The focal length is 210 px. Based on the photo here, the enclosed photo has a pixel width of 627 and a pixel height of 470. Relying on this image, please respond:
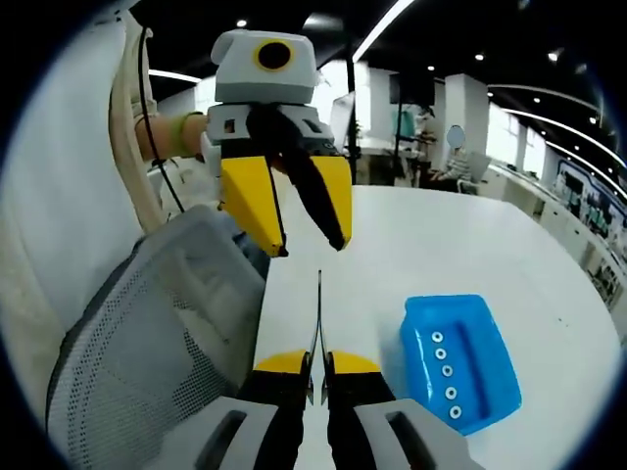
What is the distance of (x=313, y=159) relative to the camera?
0.098 metres

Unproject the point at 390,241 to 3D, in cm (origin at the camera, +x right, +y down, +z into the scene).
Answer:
(15.6, -1.8, 41.7)

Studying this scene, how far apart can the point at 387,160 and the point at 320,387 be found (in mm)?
2681

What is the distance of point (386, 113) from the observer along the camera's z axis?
11.410ft

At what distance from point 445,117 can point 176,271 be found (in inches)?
193.81

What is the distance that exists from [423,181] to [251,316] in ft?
7.640

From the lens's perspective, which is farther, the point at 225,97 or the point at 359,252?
the point at 359,252

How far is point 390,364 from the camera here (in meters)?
0.203

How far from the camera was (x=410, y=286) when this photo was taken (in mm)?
307

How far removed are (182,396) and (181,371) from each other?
0.095 feet

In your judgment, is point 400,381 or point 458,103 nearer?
point 400,381

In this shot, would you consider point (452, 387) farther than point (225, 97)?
Yes

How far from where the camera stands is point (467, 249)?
1.272 ft

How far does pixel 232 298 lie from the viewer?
0.862 ft

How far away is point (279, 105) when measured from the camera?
0.422 feet

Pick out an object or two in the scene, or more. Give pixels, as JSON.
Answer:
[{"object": "tweezers", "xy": [319, 319]}, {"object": "mesh chair seat", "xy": [156, 333]}]

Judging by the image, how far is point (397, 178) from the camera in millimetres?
2178

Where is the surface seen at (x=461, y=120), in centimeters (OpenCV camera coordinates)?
(265.2, -235.5, 250.4)
